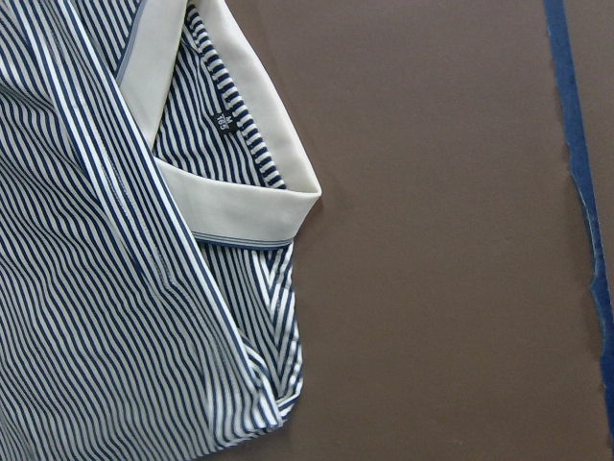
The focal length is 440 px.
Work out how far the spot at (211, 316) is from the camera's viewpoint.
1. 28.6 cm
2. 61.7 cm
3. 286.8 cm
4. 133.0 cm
1.
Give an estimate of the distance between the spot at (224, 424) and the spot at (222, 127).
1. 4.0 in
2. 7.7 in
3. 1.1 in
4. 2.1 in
2.
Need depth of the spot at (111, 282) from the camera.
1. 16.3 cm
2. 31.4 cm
2.
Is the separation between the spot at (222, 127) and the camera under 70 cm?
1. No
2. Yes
2.
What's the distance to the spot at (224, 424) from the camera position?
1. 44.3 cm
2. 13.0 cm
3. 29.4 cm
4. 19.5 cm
3.
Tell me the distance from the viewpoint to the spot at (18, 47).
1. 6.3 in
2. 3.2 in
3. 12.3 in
3.
